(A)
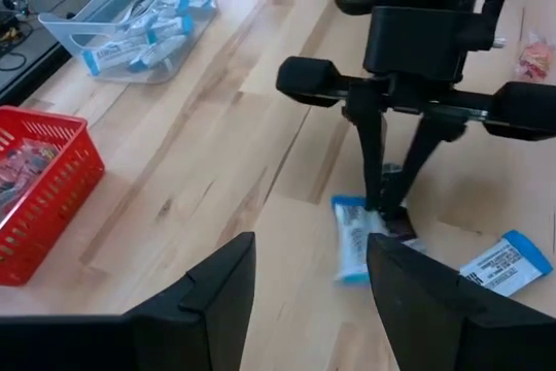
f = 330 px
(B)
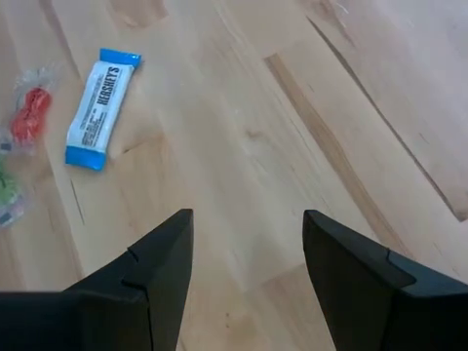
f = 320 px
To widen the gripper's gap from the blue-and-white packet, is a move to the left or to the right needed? Right.
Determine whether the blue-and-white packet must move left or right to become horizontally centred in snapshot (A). Left.
